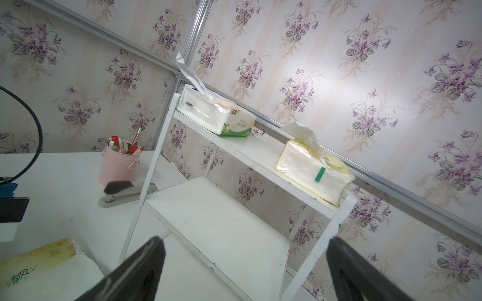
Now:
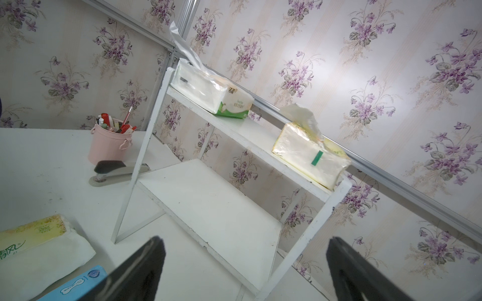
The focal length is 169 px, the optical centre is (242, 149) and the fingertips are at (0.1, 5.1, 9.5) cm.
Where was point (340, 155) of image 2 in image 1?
[342, 171]
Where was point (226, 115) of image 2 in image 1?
[230, 135]
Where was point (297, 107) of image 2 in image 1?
[297, 126]
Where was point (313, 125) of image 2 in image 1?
[314, 143]
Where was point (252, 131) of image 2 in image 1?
[256, 148]
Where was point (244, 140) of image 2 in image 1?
[247, 159]
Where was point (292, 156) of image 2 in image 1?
[295, 173]
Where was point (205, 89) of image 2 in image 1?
[209, 111]
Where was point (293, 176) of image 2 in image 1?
[297, 193]
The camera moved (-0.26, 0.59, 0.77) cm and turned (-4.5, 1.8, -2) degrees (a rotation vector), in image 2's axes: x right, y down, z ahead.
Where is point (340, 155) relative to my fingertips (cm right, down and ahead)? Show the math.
Same point in image 1: (342, 171)
Lens distortion: small
Without the rotation = (342, 171) rotated by (4.5, -1.8, 2) degrees = (334, 161)
Parallax in x = 334 − 340 = -6 px, too small to triangulate
Estimated depth ≈ 21.4 cm
Right of the camera = (x − centre x) × depth / focal length = (340 − 242) × 21.4 / 169 = 12.4 cm
Down from the camera = (y − centre y) × depth / focal length = (155 − 149) × 21.4 / 169 = 0.8 cm
Offset = (right, down, depth) − fingertips = (12.4, 0.8, 21.4) − (0.1, 5.1, 9.5) = (12.3, -4.3, 11.9) cm
Between the fingers? no
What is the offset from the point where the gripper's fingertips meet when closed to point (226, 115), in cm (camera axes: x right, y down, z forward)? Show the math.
Same point in image 1: (230, 135)
Lens distortion: small
Without the rotation = (230, 135) rotated by (4.5, -1.8, 2) degrees = (225, 121)
Parallax in y = 121 − 115 = 6 px, too small to triangulate
Estimated depth ≈ 28.0 cm
Right of the camera ≈ -2.6 cm
Down from the camera ≈ -5.3 cm
Offset = (right, down, depth) − fingertips = (-2.6, -5.3, 28.0) − (0.1, 5.1, 9.5) = (-2.7, -10.4, 18.5) cm
Between the fingers? no
